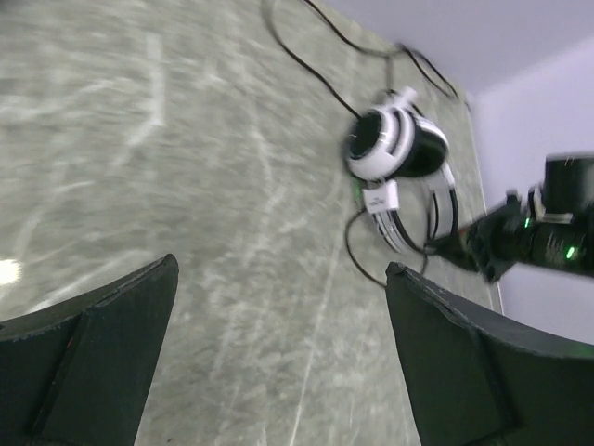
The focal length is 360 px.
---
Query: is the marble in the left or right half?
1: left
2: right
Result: 1
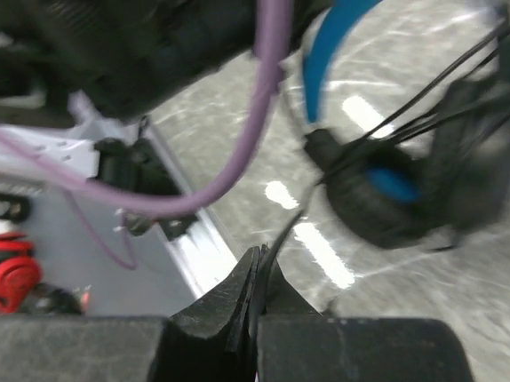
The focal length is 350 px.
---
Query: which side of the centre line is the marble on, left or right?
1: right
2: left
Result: 1
